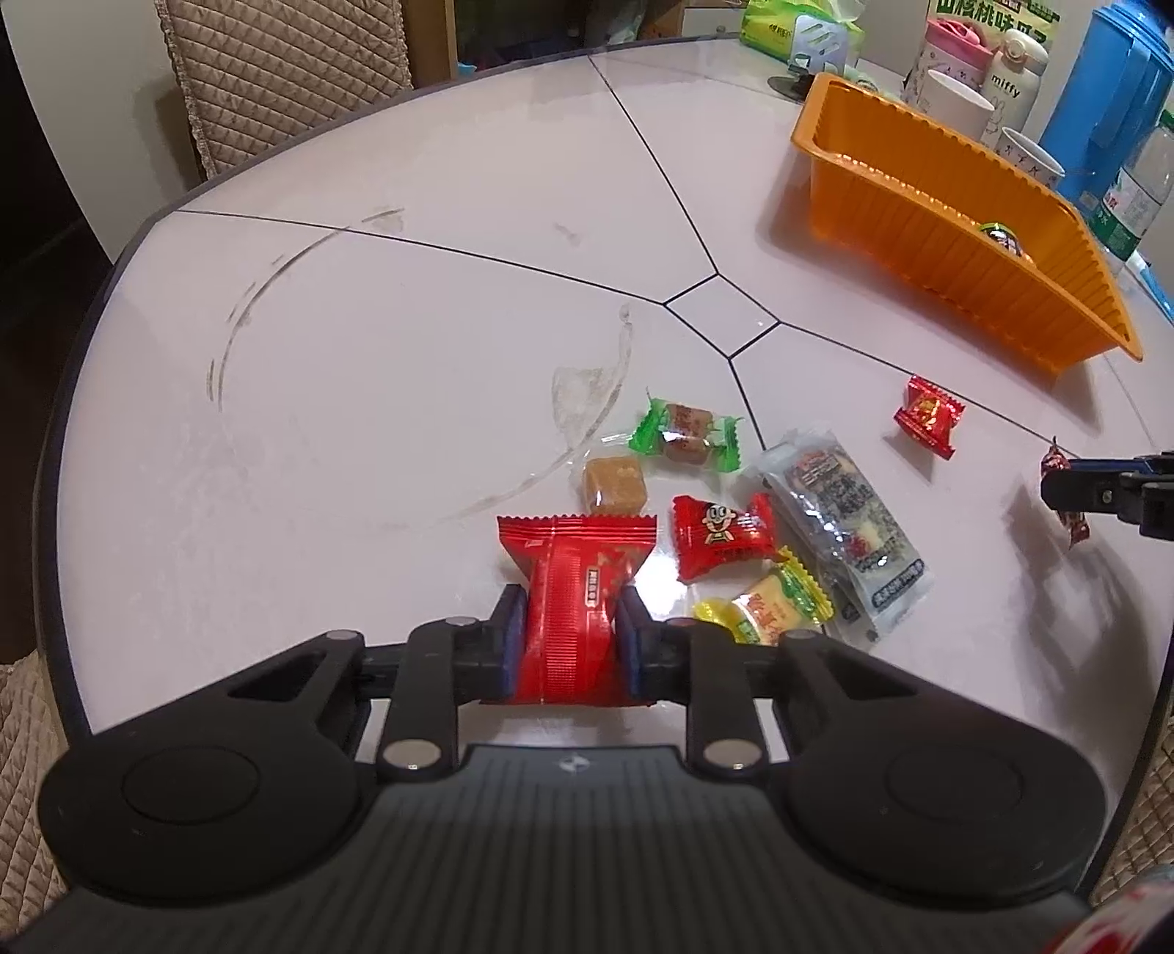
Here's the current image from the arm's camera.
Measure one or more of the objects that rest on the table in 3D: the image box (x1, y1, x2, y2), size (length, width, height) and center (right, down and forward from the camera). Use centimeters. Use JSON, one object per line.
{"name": "green wrapped candy", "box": [628, 398, 740, 473], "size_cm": [4.2, 2.4, 1.7], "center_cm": [3.9, -1.4, 21.9]}
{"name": "brown candy cube", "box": [663, 403, 714, 465], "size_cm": [2.1, 2.0, 1.7], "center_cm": [3.9, -1.5, 22.0]}

